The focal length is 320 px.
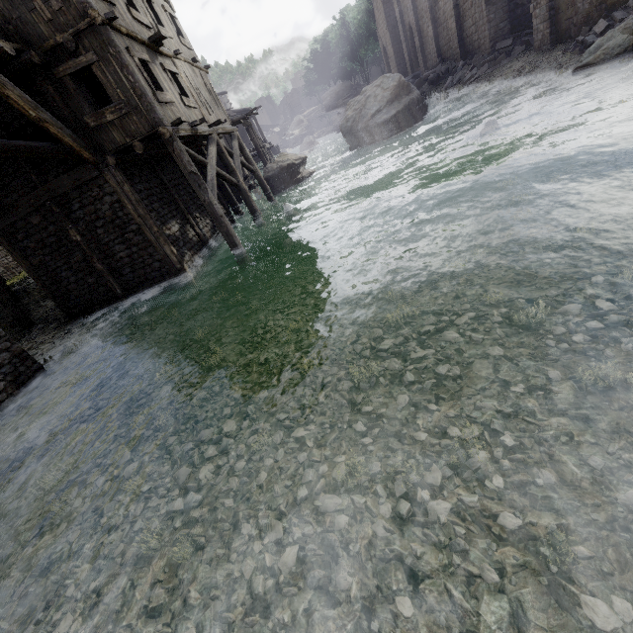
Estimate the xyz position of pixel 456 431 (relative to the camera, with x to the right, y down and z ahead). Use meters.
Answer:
(1.51, 1.24, 3.41)

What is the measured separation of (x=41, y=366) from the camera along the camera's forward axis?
893cm

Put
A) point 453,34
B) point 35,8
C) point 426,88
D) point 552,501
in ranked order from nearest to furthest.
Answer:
point 552,501 → point 35,8 → point 453,34 → point 426,88

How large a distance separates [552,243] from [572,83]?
11099mm

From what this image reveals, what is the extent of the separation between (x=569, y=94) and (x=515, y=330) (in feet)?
40.2

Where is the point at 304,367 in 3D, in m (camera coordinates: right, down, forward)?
(-0.20, 0.83, 5.17)

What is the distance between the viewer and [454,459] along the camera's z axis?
312 centimetres

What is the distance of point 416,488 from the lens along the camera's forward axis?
312 centimetres

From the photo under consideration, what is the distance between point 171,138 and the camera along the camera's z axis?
32.0ft

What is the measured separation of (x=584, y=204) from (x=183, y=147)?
1063 cm

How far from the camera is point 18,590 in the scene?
3787mm

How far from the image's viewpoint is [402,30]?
1356 inches

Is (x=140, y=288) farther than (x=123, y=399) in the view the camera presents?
Yes

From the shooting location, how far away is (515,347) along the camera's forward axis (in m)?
4.03

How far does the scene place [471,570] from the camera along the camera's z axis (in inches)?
97.5

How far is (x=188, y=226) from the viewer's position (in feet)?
43.3

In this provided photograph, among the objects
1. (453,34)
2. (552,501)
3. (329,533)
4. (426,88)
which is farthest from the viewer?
(426,88)

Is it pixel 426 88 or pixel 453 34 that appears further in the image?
pixel 426 88

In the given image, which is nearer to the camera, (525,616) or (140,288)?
(525,616)

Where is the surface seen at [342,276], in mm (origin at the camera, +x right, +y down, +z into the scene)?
(633, -967, 7641)

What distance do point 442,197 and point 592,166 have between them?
3.31 m

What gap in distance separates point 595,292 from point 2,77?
1302 cm

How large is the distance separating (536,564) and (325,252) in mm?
8078
